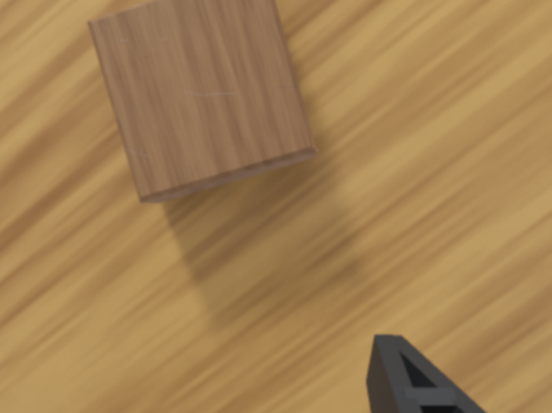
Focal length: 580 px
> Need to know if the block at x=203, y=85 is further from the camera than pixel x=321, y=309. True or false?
false
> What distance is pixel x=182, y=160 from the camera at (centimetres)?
about 12.9 centimeters
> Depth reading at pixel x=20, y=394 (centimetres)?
about 15.2 centimeters
